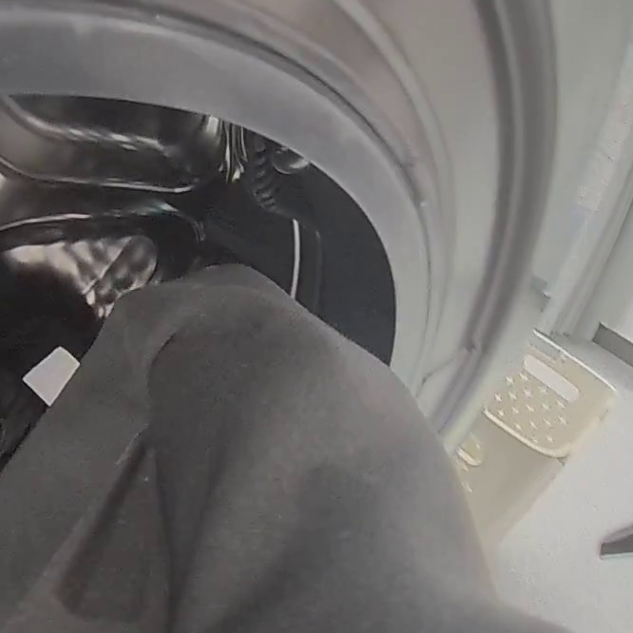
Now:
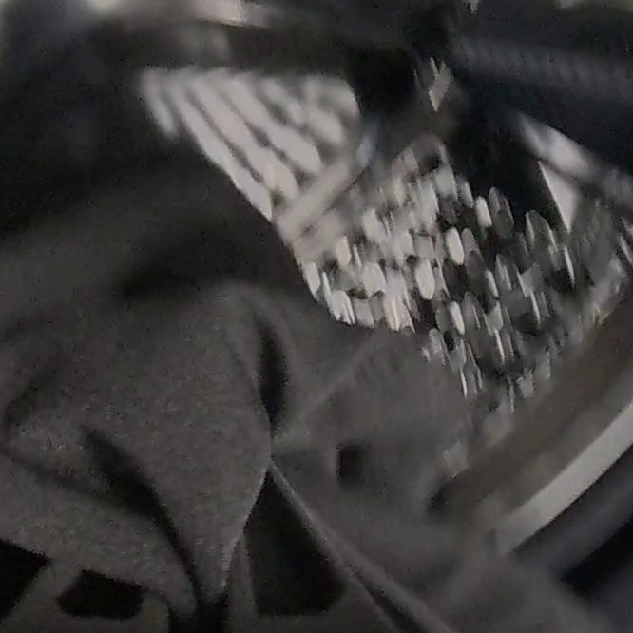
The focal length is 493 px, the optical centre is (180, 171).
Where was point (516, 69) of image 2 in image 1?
[224, 246]
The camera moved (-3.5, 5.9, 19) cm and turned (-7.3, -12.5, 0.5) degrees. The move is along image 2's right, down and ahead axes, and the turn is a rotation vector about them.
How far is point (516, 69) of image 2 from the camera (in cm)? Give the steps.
In image 1: (224, 246)
Lens distortion: too large to triangulate
Depth by eye ≈ 20.3 cm
